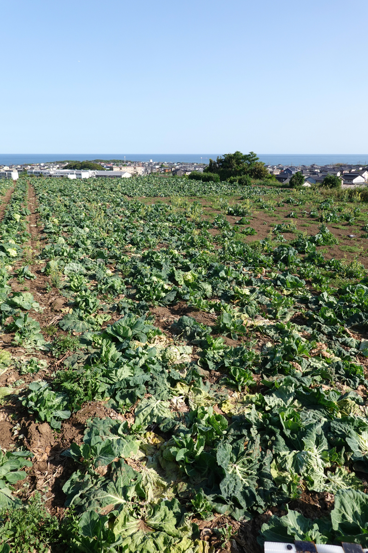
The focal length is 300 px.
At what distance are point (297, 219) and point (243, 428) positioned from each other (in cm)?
1606

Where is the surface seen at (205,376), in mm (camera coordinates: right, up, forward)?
(382, -1786, 5398)

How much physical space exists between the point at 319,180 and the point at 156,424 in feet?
209

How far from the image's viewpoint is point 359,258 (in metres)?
11.6

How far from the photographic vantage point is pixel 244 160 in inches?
2032

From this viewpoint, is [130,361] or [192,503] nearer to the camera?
[192,503]

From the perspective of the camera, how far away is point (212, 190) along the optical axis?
3019 cm

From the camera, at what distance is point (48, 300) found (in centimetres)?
784

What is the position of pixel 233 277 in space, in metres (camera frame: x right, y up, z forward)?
(1.52, -0.03, 9.20)

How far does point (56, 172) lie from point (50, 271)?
7357 centimetres

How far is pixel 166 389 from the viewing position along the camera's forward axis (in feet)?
16.1

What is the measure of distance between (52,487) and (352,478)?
3585 millimetres

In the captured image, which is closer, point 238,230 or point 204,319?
point 204,319

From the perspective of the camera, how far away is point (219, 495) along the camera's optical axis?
3.38 m

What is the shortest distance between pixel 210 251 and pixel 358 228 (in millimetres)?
8979

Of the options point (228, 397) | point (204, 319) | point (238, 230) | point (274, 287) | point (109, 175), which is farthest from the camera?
point (109, 175)

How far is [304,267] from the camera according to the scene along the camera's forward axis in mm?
10656

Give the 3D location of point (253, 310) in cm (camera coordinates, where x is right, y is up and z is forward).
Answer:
(166, -81, 724)

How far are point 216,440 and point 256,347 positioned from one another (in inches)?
102

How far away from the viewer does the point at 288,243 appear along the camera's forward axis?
43.9ft

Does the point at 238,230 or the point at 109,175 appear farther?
the point at 109,175

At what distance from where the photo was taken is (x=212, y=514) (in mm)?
3279

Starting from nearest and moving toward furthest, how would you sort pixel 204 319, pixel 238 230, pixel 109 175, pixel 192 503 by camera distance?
pixel 192 503, pixel 204 319, pixel 238 230, pixel 109 175
